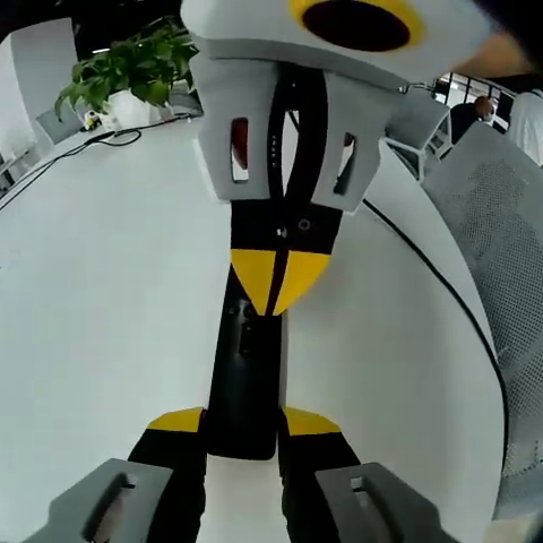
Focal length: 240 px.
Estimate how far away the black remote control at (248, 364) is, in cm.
13.3
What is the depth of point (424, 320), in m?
0.149
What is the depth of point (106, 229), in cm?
23.1
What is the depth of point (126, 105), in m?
0.427
